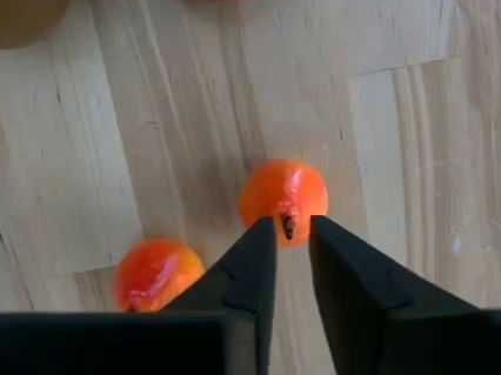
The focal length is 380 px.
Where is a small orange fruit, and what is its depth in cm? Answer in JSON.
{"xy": [161, 268], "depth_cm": 13.4}
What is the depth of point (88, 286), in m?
0.151
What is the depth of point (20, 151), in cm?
14.4
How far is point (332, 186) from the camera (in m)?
0.147
